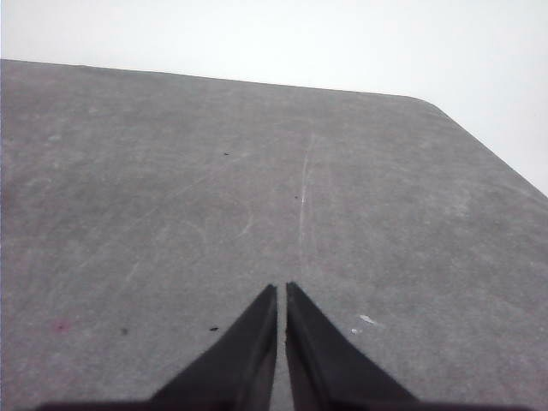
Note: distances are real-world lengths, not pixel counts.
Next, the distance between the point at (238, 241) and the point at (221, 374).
247 mm
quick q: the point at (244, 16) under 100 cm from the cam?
yes
